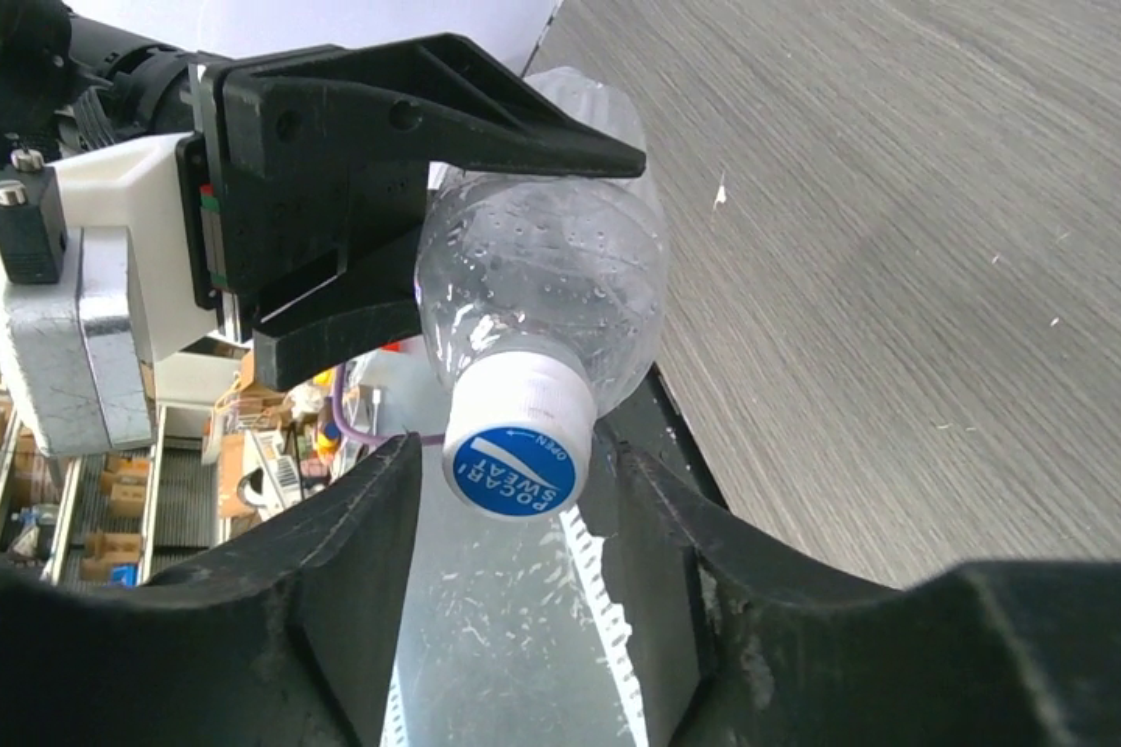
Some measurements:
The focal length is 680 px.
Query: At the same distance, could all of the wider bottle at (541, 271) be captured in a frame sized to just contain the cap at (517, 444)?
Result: no
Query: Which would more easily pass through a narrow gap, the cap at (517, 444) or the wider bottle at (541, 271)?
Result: the cap
